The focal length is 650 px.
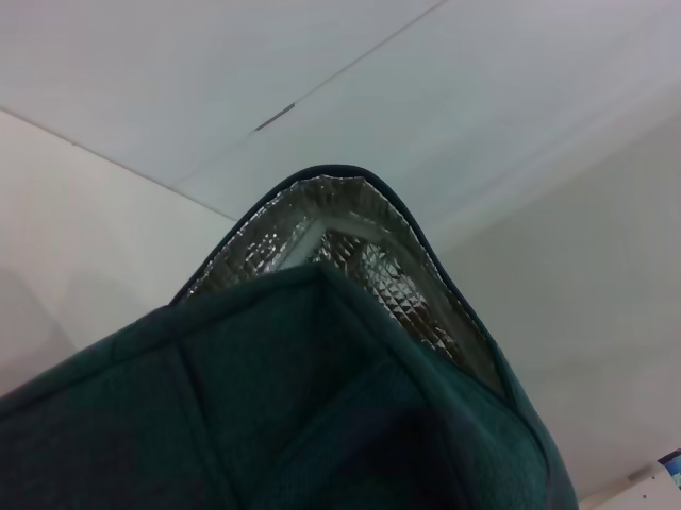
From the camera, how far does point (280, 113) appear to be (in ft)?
1.974

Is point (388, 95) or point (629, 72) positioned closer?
point (388, 95)

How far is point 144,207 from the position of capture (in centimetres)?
54.9

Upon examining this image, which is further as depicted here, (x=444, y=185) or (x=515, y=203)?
(x=515, y=203)

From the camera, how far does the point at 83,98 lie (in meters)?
0.451

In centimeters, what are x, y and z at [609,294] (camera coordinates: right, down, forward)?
(67.3, 8.9, 160.0)

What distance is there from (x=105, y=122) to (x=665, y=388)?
1507mm

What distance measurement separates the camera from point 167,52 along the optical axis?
1.486ft

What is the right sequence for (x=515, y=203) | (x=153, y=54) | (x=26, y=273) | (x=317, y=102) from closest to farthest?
(x=26, y=273) → (x=153, y=54) → (x=317, y=102) → (x=515, y=203)

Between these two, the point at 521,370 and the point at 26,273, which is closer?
the point at 26,273

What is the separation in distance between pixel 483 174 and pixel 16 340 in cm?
95.4

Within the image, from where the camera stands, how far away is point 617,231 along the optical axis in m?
1.603

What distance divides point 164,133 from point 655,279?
139.6 cm

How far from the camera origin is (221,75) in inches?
19.99

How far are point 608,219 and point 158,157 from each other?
4.373 feet

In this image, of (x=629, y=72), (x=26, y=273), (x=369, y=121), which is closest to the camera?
(x=26, y=273)

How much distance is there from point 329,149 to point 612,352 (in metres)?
1.158

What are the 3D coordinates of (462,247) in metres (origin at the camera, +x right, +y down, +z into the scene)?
(0.331, -0.030, 1.675)

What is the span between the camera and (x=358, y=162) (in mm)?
801

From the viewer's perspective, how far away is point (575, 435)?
63.24 inches

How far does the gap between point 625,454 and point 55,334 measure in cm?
156.7

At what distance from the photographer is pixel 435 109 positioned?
30.69 inches

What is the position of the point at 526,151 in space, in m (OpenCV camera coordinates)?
(0.340, -0.191, 1.153)
